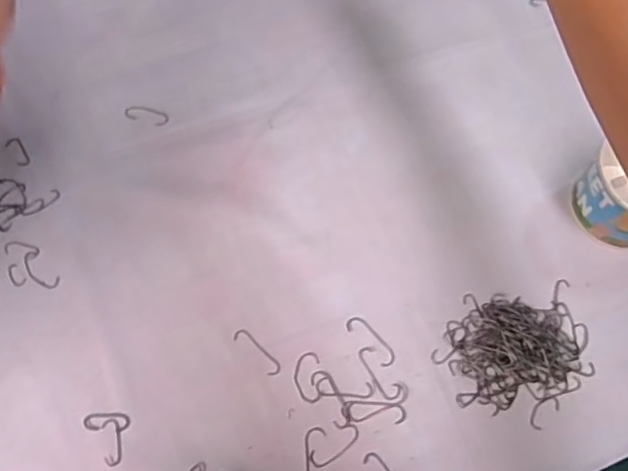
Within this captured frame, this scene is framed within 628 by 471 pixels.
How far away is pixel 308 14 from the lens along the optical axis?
58.9 centimetres

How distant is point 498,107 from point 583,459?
309 millimetres

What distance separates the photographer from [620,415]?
18.05 inches

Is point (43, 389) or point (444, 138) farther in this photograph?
point (444, 138)

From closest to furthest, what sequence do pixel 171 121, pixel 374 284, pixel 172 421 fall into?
pixel 172 421
pixel 374 284
pixel 171 121

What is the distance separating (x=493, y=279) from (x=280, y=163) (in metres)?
0.212

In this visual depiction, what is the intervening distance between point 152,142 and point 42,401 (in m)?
0.236

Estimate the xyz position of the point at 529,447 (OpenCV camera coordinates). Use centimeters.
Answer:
(16.3, 16.1, 44.7)

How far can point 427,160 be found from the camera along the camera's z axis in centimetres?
53.9

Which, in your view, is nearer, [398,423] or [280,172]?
[398,423]

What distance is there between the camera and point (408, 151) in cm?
54.2

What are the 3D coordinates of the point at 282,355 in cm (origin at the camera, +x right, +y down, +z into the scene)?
(-2.5, 9.6, 46.9)

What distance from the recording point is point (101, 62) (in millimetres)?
558

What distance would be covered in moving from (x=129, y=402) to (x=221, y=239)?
0.489 ft

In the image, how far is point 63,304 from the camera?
0.476 m

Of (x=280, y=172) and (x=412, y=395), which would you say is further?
(x=280, y=172)

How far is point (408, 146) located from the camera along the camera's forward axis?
544mm

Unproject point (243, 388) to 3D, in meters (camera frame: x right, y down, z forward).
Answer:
(-0.055, 0.119, 0.458)

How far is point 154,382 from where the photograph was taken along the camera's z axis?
0.455 meters

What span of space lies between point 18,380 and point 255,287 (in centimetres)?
19.4

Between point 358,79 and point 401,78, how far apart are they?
0.137 ft

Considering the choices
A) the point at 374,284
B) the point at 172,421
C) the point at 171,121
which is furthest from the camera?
the point at 171,121

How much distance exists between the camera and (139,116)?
0.541 meters
